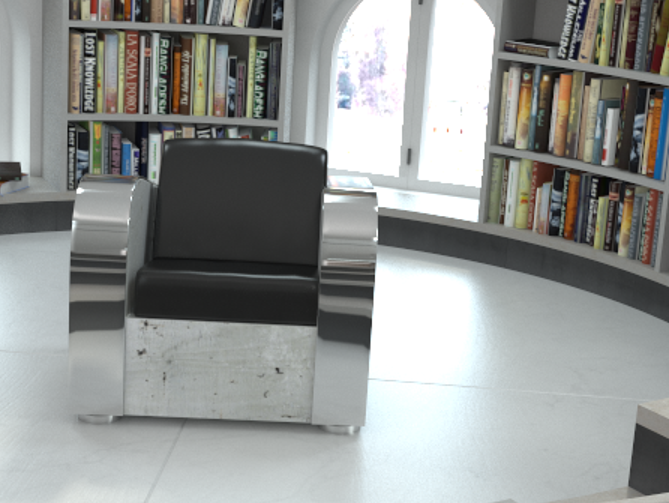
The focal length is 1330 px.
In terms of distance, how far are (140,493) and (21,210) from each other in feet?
8.70

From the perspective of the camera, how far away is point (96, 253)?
357 centimetres

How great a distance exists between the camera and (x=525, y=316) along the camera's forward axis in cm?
495

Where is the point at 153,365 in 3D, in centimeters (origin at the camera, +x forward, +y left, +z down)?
(365, 49, 31)

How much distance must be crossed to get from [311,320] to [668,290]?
1877mm

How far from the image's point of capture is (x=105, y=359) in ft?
11.9

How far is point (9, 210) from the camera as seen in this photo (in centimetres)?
565

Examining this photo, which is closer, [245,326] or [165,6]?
[245,326]

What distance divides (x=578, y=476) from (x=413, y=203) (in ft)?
8.44

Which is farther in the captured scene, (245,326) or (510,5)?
(510,5)

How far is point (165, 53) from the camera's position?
5759mm

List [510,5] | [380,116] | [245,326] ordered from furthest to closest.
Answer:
1. [380,116]
2. [510,5]
3. [245,326]

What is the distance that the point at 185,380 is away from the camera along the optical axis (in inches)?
144

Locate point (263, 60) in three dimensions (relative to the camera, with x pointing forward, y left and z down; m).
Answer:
(5.81, 0.31, -0.83)

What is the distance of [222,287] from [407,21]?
26.0 meters

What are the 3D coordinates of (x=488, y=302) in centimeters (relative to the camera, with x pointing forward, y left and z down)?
(510, -59, 20)

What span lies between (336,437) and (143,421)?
0.54 meters

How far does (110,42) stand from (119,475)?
275 cm

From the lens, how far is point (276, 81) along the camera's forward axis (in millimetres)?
5835

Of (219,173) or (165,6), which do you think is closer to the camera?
(219,173)

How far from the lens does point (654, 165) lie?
16.5 ft

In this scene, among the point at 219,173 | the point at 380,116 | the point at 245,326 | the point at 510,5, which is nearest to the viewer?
the point at 245,326

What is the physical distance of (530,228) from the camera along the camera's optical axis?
18.3ft
